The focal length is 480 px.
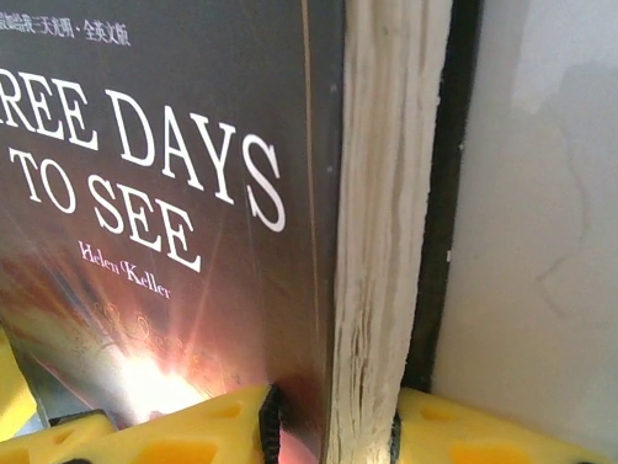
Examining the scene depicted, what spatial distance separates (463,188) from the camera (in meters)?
0.064

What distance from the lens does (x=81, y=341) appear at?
0.140m

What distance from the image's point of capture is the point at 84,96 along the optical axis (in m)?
0.090

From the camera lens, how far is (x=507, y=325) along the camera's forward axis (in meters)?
0.069

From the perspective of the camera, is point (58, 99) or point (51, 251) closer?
point (58, 99)

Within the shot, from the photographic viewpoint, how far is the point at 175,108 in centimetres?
7.6

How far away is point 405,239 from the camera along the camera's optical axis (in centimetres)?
6.6

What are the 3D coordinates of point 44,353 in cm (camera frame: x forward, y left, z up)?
(16.2, 8.8, -4.1)

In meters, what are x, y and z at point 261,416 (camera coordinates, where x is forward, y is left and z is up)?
(0.078, 0.008, -0.030)

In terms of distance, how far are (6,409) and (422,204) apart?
194 millimetres

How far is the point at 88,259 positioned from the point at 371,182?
0.084 metres

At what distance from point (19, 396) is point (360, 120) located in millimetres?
193

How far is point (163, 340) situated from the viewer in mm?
110

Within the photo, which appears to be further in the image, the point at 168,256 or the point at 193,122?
the point at 168,256

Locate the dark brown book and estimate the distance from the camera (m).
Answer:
(142, 187), 0.090 m

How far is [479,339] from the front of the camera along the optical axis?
0.073m

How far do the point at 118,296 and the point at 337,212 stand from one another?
0.074 meters

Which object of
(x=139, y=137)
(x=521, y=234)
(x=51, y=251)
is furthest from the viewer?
(x=51, y=251)
